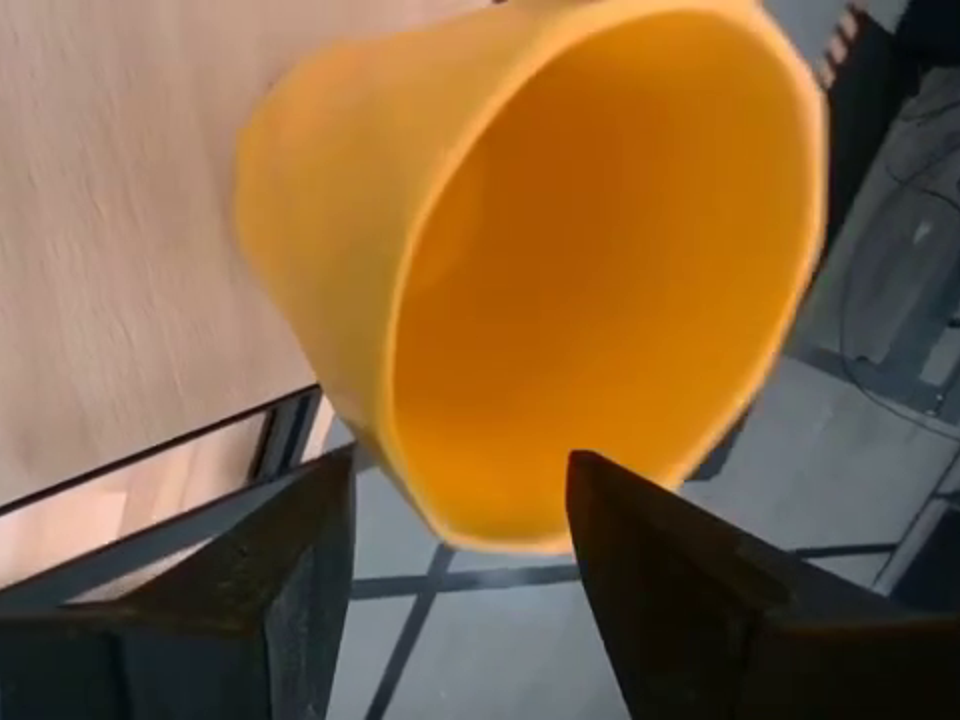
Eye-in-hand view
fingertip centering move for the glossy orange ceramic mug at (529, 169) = 1.9 cm right and 4.5 cm up.
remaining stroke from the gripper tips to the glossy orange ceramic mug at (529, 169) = 7.3 cm.
